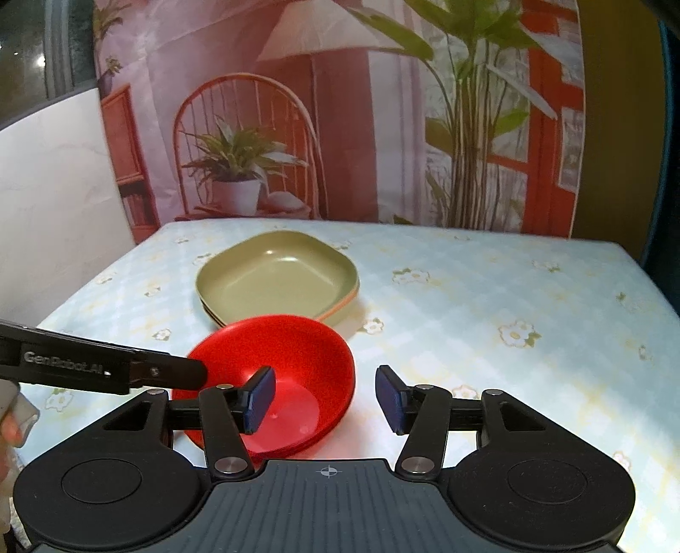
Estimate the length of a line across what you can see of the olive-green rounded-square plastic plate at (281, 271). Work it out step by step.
Actual size ≈ 16.4 cm
Edge pixels: (196, 280), (357, 273)
Size in the image = sqrt((357 - 196)^2 + (280 - 273)^2) = 161 px
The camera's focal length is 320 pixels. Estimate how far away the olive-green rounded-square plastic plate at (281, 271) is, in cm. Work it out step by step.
Depth = focal length * actual size / size in the image = 320 * 16.4 / 161 = 32.6 cm
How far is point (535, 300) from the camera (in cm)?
30.0
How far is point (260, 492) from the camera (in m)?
0.049
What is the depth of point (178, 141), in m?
0.673
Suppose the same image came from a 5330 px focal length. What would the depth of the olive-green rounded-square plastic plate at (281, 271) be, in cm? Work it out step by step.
Depth = focal length * actual size / size in the image = 5330 * 16.4 / 161 = 542.9 cm
